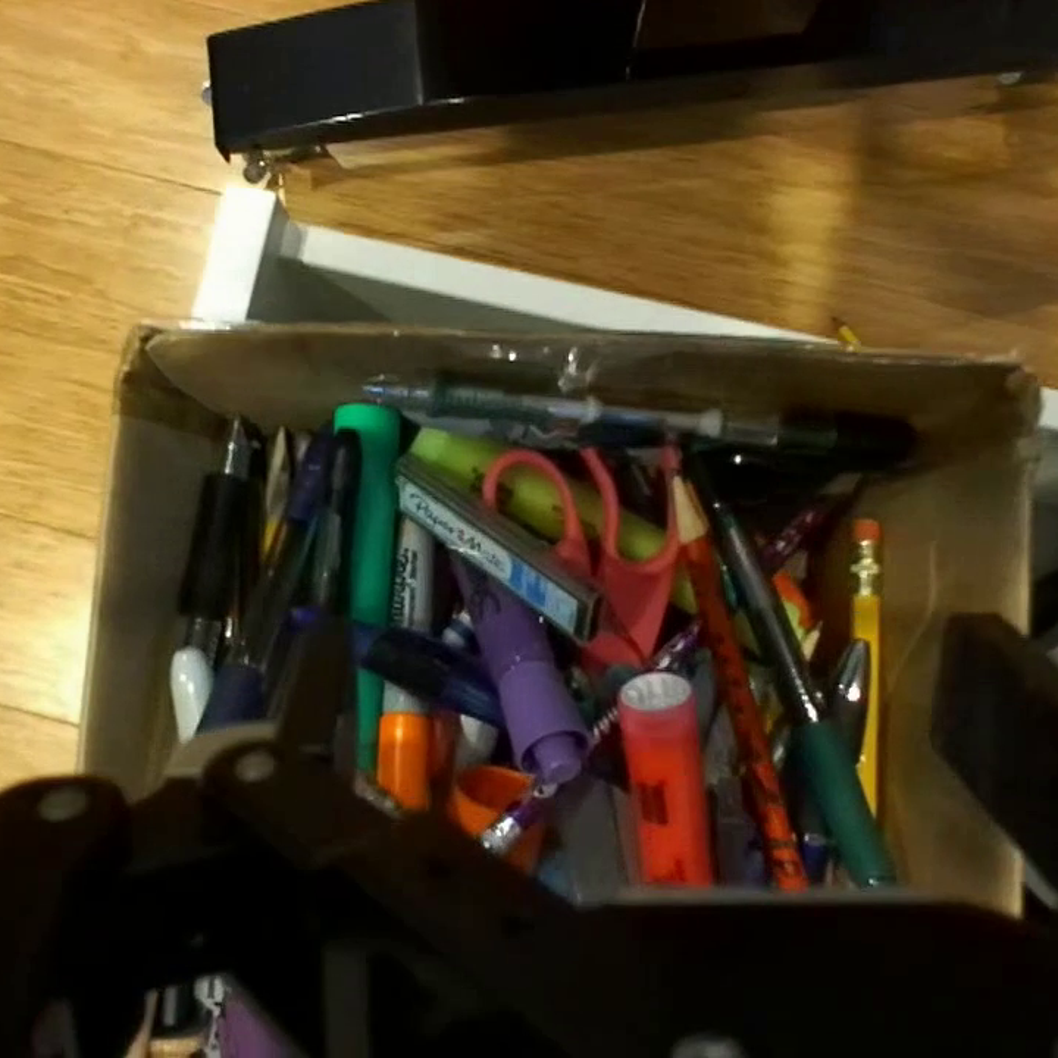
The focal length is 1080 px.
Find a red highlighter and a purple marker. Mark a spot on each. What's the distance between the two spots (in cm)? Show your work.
Red highlighter: pixel (656, 695), depth ≈ 25.0 cm
Purple marker: pixel (545, 725), depth ≈ 25.8 cm
Offset in the image plane ≈ 2.6 cm
Depth offset = 25.8 − 25.0 = 0.8 cm
Distance = √(offset in the image plane² + depth offset²) = √(2.6² + 0.8²) = 2.7 cm
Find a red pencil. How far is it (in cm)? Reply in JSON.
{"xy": [703, 567], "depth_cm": 27.9}
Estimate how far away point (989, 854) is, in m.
0.23
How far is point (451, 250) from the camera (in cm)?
80.7
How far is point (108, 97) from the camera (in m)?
0.83
